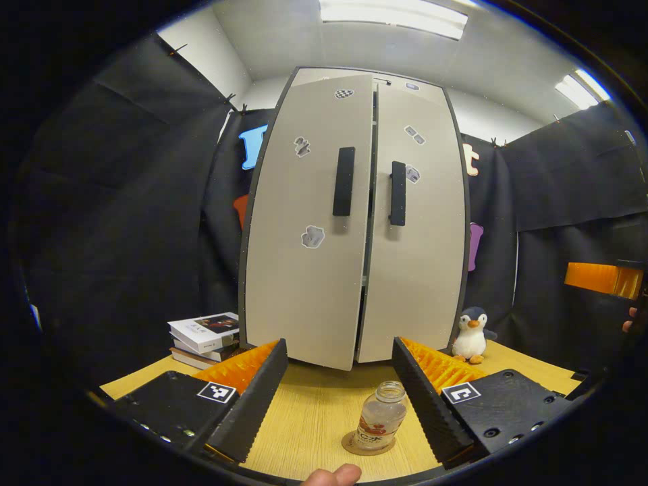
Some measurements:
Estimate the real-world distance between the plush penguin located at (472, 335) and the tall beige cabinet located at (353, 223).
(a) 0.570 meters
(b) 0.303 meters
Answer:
a
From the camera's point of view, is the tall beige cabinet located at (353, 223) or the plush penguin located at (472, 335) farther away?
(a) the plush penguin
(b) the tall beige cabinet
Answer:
a
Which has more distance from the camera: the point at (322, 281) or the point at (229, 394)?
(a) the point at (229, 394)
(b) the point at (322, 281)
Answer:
b
